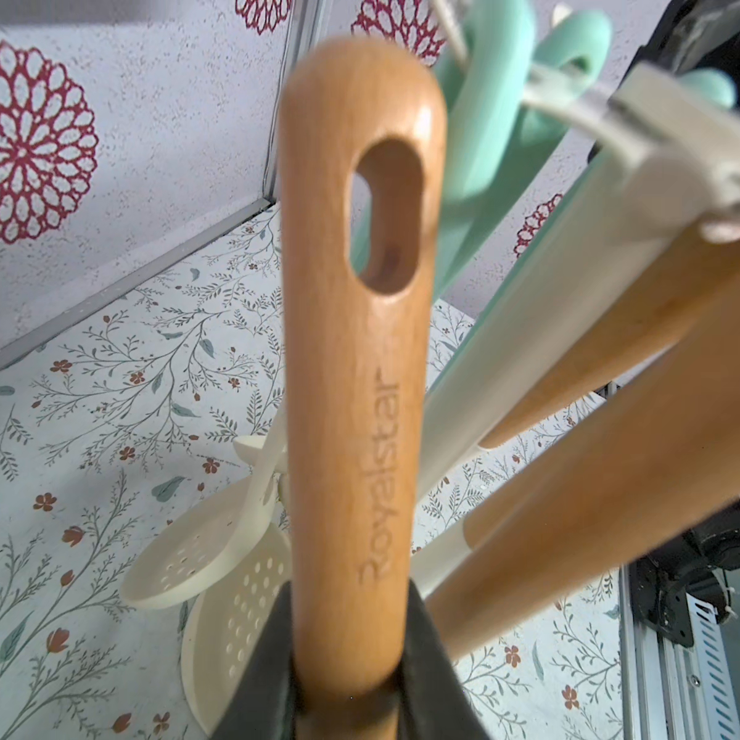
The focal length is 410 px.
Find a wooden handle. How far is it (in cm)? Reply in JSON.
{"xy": [362, 114], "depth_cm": 4.5}
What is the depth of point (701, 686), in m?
0.442
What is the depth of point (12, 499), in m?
0.355
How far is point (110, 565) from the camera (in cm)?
34.7
